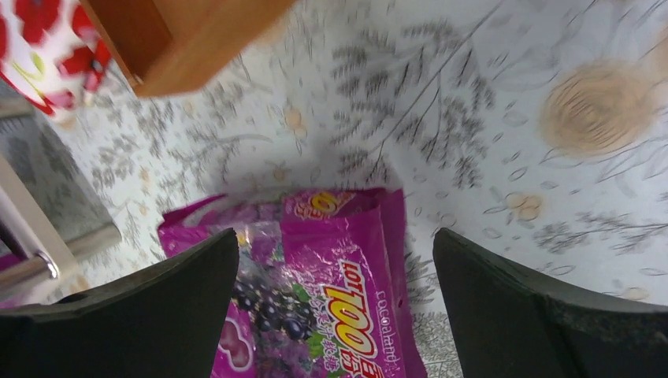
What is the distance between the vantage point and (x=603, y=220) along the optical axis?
16.1 cm

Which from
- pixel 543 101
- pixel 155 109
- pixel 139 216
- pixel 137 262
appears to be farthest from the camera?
pixel 137 262

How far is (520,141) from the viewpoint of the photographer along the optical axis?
0.165 meters

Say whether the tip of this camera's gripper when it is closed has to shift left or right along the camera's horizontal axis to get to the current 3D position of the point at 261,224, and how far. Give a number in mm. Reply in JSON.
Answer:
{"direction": "left", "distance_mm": 40}

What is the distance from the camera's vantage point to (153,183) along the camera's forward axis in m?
0.305

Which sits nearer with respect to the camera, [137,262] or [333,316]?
[333,316]

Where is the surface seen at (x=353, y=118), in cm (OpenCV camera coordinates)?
(0.9, -4.3, 19.9)

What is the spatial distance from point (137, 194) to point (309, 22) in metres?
0.240

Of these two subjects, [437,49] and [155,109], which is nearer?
[437,49]

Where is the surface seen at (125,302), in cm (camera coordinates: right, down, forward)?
(-4.5, 2.3, 7.1)

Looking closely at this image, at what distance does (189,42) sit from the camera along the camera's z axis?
0.172 metres

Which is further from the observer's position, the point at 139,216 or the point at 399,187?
the point at 139,216

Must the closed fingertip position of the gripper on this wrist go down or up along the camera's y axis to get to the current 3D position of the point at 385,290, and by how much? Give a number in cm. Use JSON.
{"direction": "down", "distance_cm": 3.0}

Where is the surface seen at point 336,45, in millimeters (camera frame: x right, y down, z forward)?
(0, -82, 188)

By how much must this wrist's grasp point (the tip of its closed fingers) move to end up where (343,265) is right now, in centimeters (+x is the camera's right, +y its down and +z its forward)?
(0.4, 1.8, 2.0)

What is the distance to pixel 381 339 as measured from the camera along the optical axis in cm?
17.7

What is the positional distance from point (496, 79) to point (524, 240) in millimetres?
86

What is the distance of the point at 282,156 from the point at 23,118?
1.101 feet

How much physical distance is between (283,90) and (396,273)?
0.130 m

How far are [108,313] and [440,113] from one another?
162 millimetres

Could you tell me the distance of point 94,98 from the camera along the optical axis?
11.72 inches

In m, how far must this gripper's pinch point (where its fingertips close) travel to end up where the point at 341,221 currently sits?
0.012

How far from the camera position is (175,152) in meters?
0.278

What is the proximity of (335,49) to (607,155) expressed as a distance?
142mm

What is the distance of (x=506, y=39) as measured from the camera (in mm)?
152

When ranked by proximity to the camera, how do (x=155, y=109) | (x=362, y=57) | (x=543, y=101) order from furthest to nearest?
(x=155, y=109) > (x=362, y=57) > (x=543, y=101)

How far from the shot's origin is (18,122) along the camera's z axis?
1.224 feet
